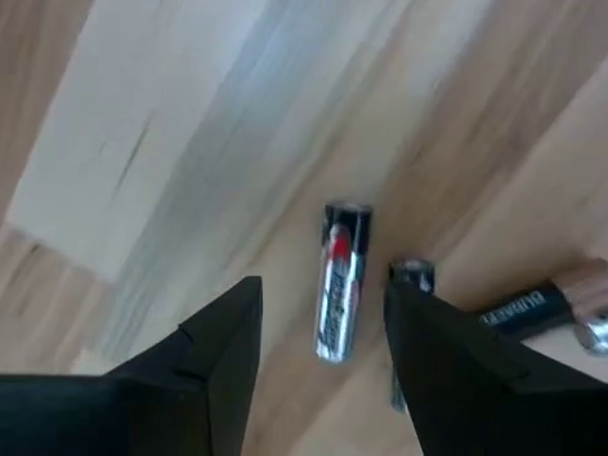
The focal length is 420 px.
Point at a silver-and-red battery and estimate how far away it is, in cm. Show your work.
Pixel: (342, 295)
Edges: (332, 362), (349, 205)
Apparent size = √((349 - 332)² + (362 - 205)²) = 158 px
True size ≈ 5.2 cm
Depth = focal length × true size / apparent size = 420 × 5.2 / 158 = 13.8 cm
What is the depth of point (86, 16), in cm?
12.4
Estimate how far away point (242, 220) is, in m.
0.138
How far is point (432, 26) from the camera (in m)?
0.120
